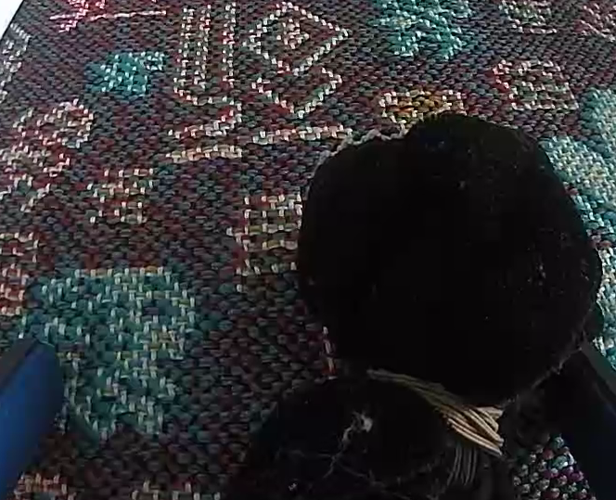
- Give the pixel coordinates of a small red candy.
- I can't answer that: there isn't a small red candy in the photo.
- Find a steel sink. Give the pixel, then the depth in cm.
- I can't spot any steel sink.
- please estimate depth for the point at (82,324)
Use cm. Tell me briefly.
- The estimated depth of the point at (82,324) from the camera is 12.1 cm.
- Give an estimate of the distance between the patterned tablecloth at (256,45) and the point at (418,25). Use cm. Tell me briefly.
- The distance from the patterned tablecloth at (256,45) to the point at (418,25) is 5.2 cm.
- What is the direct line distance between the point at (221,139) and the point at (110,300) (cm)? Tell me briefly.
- The real-world distance between the point at (221,139) and the point at (110,300) is approximately 5.1 cm.
